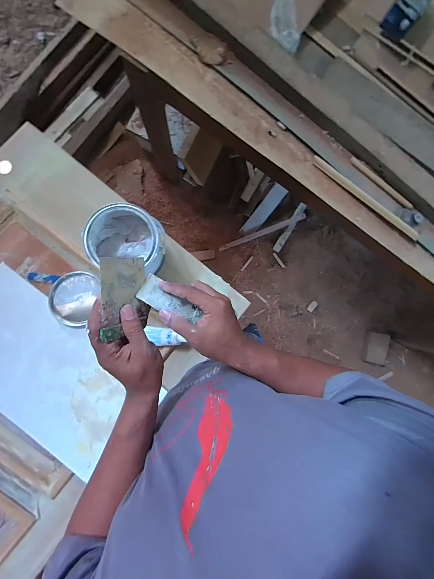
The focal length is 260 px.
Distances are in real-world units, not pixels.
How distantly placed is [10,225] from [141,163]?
97.7 centimetres

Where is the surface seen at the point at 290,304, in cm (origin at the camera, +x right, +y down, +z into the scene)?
(44.5, 9.3, 154.0)

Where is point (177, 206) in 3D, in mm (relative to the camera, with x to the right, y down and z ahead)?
(-224, -469, 1451)

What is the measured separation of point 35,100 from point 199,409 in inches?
67.75

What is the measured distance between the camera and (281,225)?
4.999 feet

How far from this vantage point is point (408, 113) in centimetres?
78.8

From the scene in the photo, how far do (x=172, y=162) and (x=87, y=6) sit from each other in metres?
0.737

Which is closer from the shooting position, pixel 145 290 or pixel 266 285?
pixel 145 290

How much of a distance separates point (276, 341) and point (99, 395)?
3.600ft

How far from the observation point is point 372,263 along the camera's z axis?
60.06 inches

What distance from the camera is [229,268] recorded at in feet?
4.945

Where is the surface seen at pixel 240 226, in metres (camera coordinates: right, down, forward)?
(0.147, -0.392, 1.594)

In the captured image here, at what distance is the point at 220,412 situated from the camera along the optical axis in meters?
0.338

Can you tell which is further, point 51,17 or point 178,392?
point 51,17

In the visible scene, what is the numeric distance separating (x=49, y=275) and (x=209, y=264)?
95.1cm

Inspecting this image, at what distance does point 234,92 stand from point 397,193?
53.5cm

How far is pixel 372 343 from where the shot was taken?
1.567 m

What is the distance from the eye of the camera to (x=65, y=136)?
1.371 meters

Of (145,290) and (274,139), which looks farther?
(274,139)

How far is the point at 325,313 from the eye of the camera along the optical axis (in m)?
1.599

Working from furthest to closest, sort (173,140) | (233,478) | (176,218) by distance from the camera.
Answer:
(176,218)
(173,140)
(233,478)

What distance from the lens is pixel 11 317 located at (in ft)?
2.133

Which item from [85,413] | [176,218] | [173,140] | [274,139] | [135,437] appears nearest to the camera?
[135,437]
